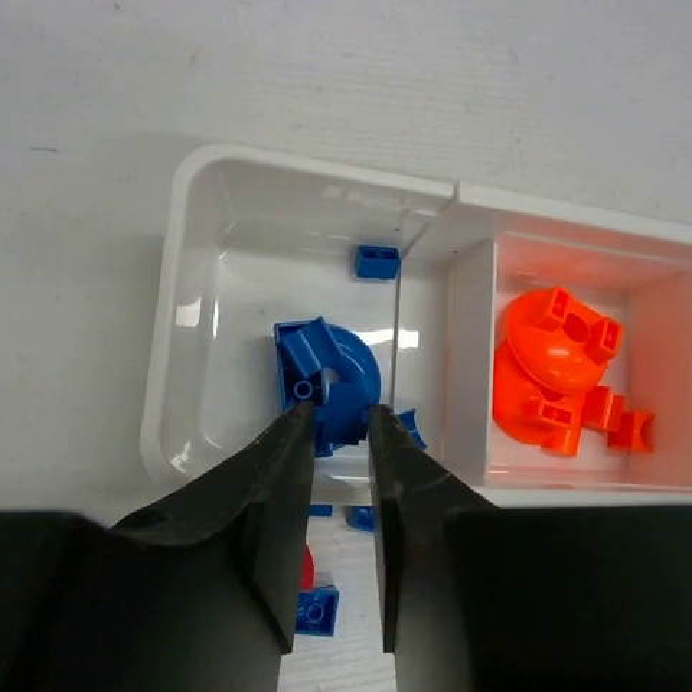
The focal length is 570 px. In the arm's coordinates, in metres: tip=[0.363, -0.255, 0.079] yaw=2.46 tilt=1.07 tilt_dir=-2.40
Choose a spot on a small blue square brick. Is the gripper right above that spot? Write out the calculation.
Small blue square brick: at (375, 260)
Where the gripper would land: (322, 423)
Gap right in the image ≈ 0.023 m
Gap up in the image ≈ 0.062 m
Image right, in the arm's axes = (cos(yaw), sin(yaw)) = (cos(2.46), sin(2.46)) = (-0.777, 0.630)
Image up, in the arm's axes = (-sin(yaw), cos(yaw)) = (-0.630, -0.777)
Move = gap right × image right + gap up × image up = 0.023 × (-0.777, 0.630) + 0.062 × (-0.630, -0.777) = (-0.057, -0.034) m
Goal = tip + move = (0.363, -0.255) + (-0.057, -0.034) = (0.306, -0.289) m
Length of the move = √((-0.057)² + (-0.034)²) = 0.066 m
Lined up (within 0.02 m)? 0.066 ≥ 0.02, so no
